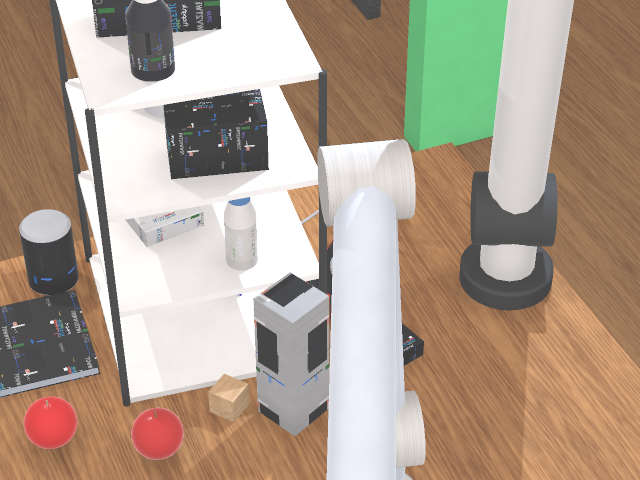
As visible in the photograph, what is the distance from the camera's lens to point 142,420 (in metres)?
1.888

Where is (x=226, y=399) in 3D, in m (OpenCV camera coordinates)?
(-0.124, 0.212, 1.943)

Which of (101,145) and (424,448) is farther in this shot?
(101,145)

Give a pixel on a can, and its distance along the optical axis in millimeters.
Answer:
(49, 251), 2098 millimeters

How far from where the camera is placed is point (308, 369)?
1892 mm

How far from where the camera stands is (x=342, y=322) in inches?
59.78

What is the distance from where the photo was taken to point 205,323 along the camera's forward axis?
6.883 ft

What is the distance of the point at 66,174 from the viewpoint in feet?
11.983

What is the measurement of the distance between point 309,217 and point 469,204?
256mm

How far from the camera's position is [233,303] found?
6.988 feet

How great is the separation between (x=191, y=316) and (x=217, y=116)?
0.405 meters

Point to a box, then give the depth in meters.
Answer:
[217,135], 1.803 meters

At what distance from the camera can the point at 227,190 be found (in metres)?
1.819

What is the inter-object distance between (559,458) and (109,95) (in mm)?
751

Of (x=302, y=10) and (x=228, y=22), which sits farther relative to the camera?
(x=302, y=10)

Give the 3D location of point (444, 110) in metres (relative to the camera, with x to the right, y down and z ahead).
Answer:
(0.310, -0.322, 3.643)

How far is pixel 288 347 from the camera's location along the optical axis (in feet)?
6.051

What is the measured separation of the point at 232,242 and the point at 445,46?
1.719 meters

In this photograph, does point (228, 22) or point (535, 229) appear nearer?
point (228, 22)
